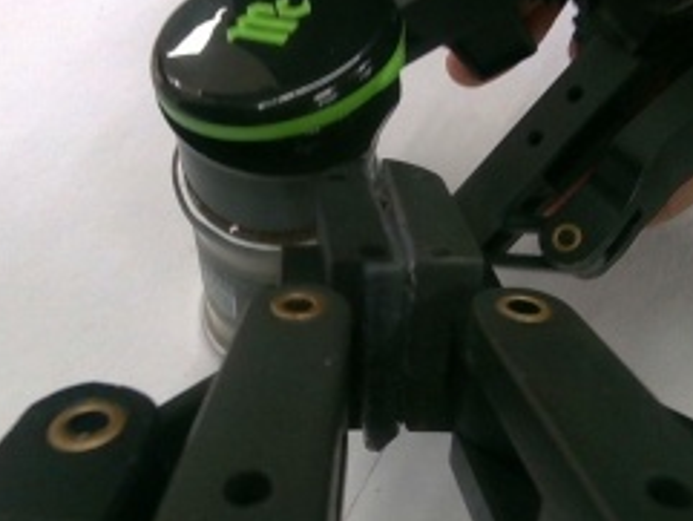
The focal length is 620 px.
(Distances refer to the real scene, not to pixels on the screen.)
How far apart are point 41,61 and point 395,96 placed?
0.184 m

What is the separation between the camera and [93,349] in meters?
0.182

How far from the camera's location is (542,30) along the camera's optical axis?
6.49 inches

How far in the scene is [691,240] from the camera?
0.227m

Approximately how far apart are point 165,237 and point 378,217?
12.7cm

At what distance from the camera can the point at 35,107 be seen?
22.2 centimetres

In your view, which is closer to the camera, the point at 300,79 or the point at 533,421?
the point at 533,421

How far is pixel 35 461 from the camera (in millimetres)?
58

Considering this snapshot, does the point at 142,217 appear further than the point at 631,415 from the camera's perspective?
Yes

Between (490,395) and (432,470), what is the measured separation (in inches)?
4.37

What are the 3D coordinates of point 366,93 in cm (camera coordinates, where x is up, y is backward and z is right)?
(2.5, -9.6, 0.3)

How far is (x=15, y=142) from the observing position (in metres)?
0.213

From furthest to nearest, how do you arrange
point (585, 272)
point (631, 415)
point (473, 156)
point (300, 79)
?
point (473, 156), point (585, 272), point (300, 79), point (631, 415)

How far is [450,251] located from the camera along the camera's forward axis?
8.6 cm

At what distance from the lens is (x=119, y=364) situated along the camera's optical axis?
0.181 metres

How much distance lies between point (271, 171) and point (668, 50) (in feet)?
0.237

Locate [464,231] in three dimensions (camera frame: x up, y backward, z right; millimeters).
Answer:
(4, -91, 17)

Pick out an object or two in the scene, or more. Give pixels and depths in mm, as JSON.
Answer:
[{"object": "glossy black lid", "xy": [280, 38], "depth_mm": 96}]
